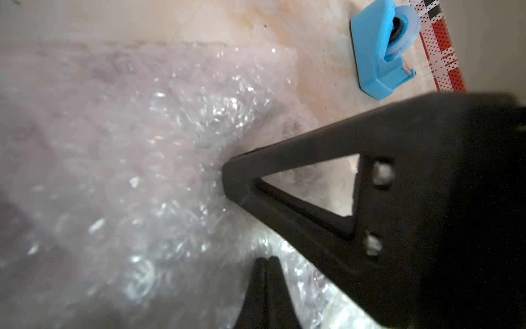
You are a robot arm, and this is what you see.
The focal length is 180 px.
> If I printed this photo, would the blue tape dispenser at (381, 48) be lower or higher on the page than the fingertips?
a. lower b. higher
b
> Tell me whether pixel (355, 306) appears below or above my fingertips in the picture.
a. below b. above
a
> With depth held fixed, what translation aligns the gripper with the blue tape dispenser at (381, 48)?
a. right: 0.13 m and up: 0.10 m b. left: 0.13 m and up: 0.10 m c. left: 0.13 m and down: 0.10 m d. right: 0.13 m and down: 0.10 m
a
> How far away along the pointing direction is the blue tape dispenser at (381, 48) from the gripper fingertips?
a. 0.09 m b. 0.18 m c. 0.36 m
b
